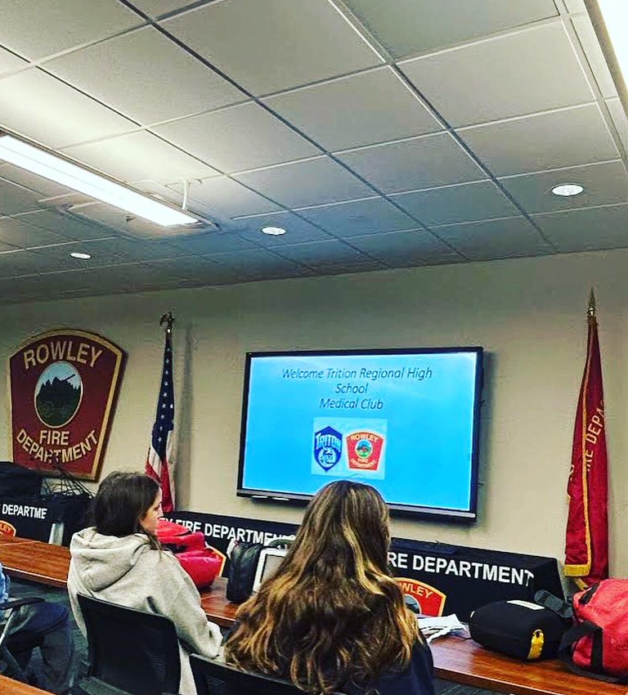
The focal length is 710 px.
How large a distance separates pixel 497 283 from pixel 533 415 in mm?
951

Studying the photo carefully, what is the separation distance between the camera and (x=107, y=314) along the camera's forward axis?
686 centimetres

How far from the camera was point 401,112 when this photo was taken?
3007 mm

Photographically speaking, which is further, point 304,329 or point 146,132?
point 304,329

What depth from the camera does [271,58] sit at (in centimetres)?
267

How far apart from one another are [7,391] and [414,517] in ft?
15.5

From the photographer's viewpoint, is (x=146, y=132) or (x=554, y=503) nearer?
(x=146, y=132)

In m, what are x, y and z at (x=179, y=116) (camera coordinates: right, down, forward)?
(-0.59, -1.02, 3.18)

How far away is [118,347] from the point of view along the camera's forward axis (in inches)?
265

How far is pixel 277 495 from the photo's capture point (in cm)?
547

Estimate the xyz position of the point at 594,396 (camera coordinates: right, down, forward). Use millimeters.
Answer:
(1734, 305, 4454)

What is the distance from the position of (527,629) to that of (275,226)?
3071mm

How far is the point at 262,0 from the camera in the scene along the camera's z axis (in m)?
2.34

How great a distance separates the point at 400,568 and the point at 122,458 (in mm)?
3096

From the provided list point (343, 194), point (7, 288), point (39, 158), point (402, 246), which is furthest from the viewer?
point (7, 288)

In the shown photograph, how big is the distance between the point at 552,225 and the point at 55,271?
4047 mm

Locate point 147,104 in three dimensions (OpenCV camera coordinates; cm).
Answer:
(-71, -104, 308)

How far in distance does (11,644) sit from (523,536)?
3164 mm

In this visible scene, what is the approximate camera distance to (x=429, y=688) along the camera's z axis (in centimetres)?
158

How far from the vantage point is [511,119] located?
9.85ft

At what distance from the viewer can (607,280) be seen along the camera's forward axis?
183 inches

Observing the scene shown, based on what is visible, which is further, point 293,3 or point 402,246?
point 402,246

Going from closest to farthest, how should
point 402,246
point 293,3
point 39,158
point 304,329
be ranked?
point 293,3
point 39,158
point 402,246
point 304,329
